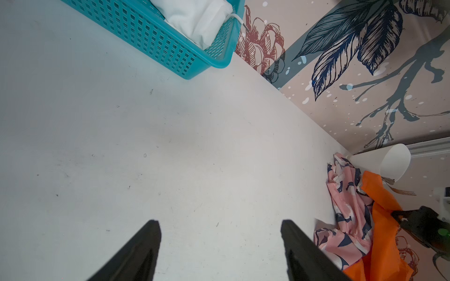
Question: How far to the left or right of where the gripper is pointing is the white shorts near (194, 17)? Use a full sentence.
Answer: The TCP must translate sideways to align with the white shorts near (194, 17), by 0.058 metres left.

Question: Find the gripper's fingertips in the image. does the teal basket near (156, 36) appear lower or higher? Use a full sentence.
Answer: The teal basket near (156, 36) is higher in the image.

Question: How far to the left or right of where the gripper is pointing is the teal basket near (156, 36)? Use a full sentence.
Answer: The TCP must translate sideways to align with the teal basket near (156, 36), by 0.102 metres left.

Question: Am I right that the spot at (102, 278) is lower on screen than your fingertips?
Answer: Yes.

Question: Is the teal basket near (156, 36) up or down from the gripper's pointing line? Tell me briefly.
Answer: Go up.

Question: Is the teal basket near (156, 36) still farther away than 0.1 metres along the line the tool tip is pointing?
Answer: yes

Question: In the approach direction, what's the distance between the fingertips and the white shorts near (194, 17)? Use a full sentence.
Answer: The gripper's remaining advance to be level with the white shorts near (194, 17) is 0.335 metres.

